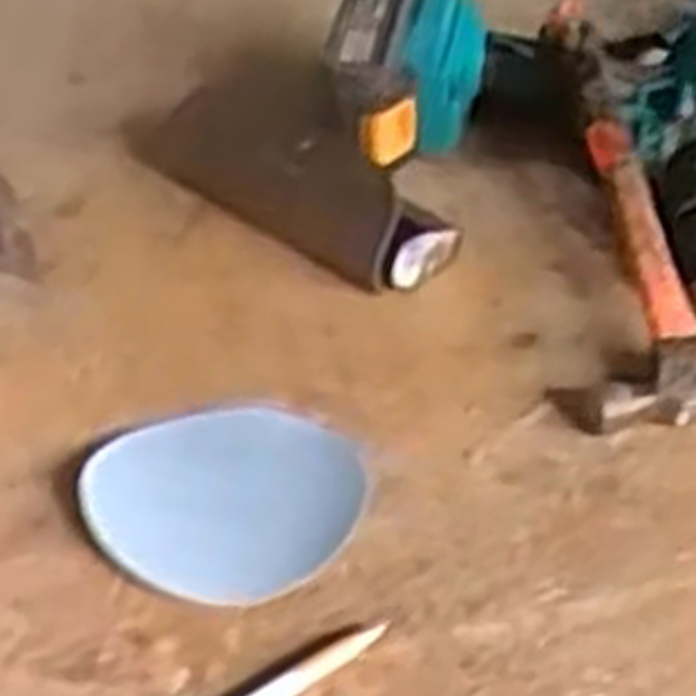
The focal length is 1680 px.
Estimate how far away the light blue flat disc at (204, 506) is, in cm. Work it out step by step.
Edges: (75, 497), (368, 497)
Real size ≈ 12.3 cm
Apparent size = 368 - 75 = 293 px
Depth = focal length * real size / apparent size = 1680 * 12.3 / 293 = 70.5 cm
